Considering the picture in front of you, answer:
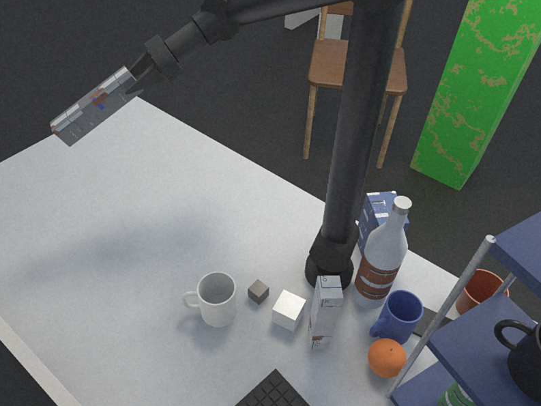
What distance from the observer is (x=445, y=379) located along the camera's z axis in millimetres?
810

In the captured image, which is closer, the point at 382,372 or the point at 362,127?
the point at 362,127

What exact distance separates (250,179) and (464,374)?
74.6 centimetres

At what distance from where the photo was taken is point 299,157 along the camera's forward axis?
2227mm

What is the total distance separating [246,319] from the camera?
901 mm

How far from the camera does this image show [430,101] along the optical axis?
260.7 cm

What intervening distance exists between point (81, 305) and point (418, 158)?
5.645 feet

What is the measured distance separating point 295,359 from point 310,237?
1.021 feet

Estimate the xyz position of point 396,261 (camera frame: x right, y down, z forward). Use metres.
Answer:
(0.235, 0.108, 0.795)

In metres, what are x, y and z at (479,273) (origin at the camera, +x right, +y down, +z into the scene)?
(0.443, 0.149, 0.905)

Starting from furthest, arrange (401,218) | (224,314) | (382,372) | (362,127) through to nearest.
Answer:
(224,314)
(382,372)
(401,218)
(362,127)

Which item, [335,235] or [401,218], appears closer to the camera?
[401,218]

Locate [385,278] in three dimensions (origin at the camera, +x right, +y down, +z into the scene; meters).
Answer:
(0.226, 0.147, 0.834)

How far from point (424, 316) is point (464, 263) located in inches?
40.05

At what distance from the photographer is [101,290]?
0.941 m

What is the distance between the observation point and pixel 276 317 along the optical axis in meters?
0.878

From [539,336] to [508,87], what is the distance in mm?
1359

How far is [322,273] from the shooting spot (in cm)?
93.9

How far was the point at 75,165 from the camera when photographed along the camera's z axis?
3.967ft

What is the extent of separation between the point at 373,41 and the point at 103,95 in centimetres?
53.0

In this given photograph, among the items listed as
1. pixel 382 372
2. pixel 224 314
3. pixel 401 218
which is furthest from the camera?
pixel 224 314

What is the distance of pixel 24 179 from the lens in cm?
116.6
